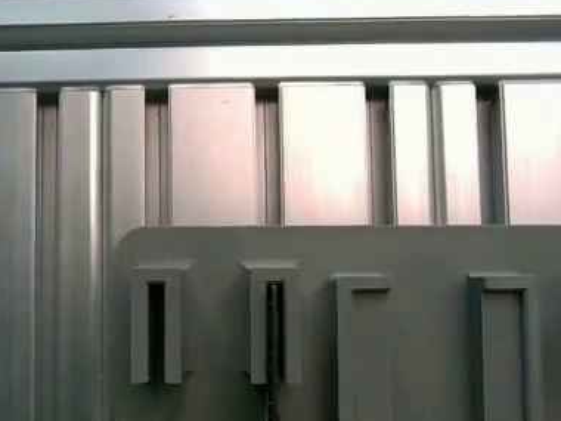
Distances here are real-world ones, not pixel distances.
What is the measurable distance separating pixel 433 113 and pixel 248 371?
0.114 m

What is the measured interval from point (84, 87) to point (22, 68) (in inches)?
0.92

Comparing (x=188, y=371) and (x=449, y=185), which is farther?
(x=449, y=185)

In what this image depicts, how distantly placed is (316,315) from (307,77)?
8.5 cm

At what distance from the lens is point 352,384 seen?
19.1 cm

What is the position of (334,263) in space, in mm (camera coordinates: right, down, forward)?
(18, 18, 203)

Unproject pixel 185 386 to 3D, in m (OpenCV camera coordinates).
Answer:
(-0.032, 0.060, 0.194)

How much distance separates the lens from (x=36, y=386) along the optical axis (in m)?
0.193

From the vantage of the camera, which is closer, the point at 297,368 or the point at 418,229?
the point at 297,368

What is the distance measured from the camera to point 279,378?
0.614 ft

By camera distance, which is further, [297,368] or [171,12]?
[171,12]

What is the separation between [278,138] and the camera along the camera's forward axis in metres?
0.215

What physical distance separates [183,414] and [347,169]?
0.338 ft

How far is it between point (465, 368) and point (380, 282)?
1.74 inches

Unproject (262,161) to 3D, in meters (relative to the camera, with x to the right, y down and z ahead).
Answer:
(-0.007, -0.017, 0.214)

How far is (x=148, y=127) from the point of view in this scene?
8.40 inches

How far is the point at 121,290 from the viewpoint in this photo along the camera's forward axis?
0.197m

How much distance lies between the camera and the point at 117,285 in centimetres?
19.8

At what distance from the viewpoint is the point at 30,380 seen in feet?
0.634

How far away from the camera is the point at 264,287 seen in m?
0.186

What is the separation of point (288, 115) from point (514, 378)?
0.116m
